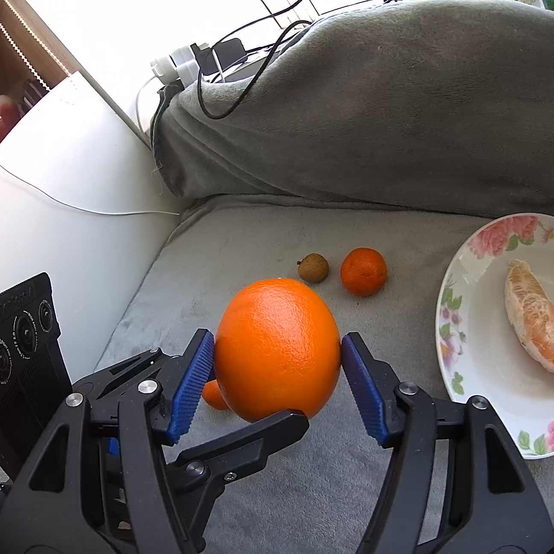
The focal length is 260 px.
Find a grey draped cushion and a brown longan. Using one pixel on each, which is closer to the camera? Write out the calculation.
Grey draped cushion: at (401, 128), depth ≈ 16.2 cm
Brown longan: at (313, 267), depth ≈ 23.9 cm
Depths: 16.2 < 23.9
Closer to the camera: grey draped cushion
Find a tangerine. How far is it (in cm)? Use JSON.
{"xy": [363, 270], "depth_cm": 19.8}
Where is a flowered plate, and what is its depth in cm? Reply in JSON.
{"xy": [457, 298], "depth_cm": 14.9}
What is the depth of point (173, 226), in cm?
48.7
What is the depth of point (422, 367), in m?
0.16
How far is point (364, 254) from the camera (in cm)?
20.4
